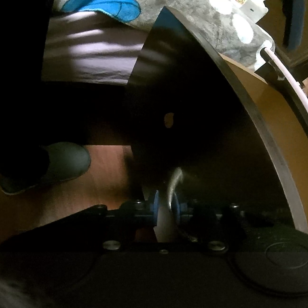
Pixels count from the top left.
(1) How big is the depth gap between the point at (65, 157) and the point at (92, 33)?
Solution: 171 millimetres.
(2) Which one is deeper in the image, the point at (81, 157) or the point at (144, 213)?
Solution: The point at (81, 157).
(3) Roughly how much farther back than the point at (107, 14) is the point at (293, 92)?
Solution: 50 millimetres.
